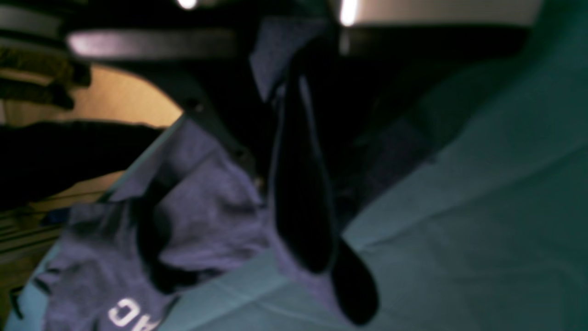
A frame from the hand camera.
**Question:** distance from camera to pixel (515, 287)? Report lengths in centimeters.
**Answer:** ~13.3cm

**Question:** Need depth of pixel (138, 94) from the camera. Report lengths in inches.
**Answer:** ~53.3in

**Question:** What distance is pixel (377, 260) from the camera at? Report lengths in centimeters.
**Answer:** ~16.2cm

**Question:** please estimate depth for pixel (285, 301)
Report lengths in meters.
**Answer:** ~0.192m

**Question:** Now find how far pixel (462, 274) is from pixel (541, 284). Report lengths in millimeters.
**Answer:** ~39mm

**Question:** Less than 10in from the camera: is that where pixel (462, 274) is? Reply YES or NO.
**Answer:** YES

